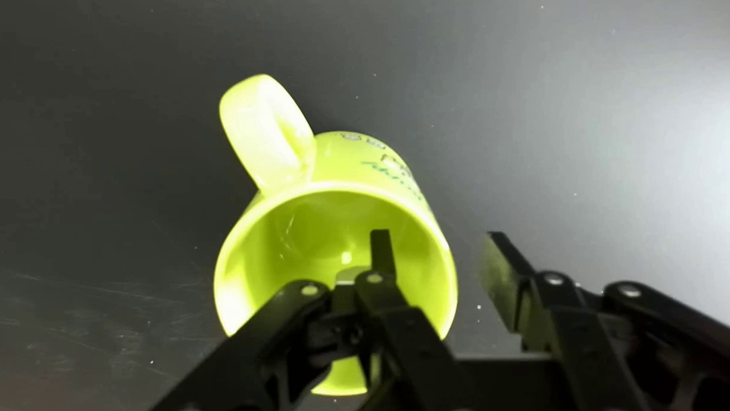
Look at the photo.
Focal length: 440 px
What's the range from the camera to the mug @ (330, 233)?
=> Approximately 22.7 centimetres.
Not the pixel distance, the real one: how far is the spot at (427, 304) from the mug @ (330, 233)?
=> It's about 7.9 centimetres.
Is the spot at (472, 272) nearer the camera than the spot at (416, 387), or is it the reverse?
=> I'd say the spot at (416, 387).
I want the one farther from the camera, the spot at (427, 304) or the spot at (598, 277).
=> The spot at (598, 277) is farther.
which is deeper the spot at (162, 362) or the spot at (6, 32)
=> The spot at (162, 362).
